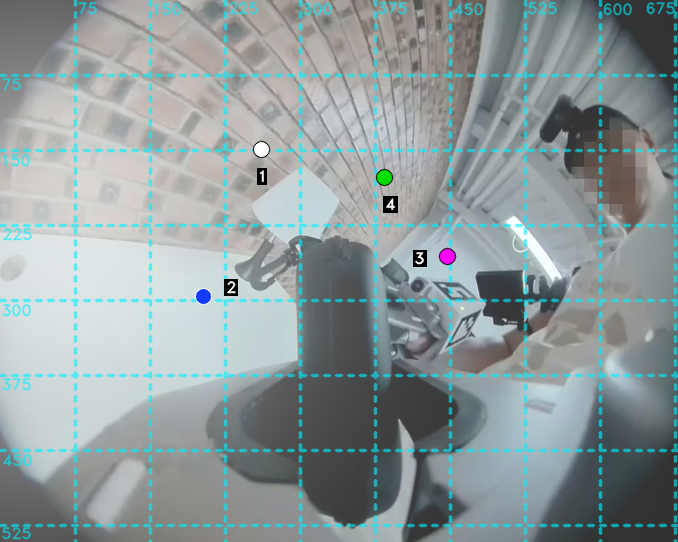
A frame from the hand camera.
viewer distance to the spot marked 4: 0.84 meters
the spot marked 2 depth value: 0.32 meters
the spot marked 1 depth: 0.35 meters
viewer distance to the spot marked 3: 2.42 meters
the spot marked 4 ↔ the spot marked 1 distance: 0.71 meters
